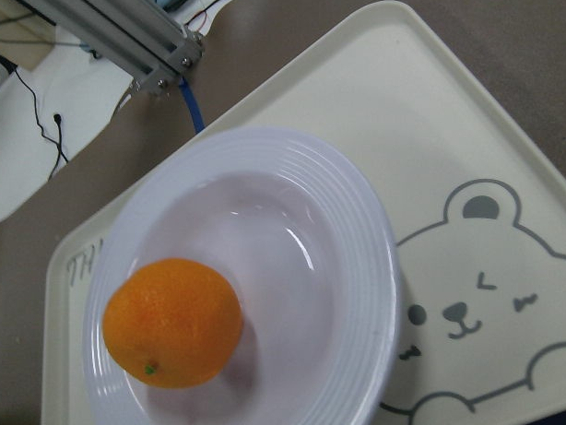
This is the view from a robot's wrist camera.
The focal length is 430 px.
- the plate at (355, 266) depth: 182 mm.
- the tray at (467, 174) depth: 226 mm.
- the spot at (532, 104) depth: 223 mm.
- the spot at (258, 306) depth: 239 mm.
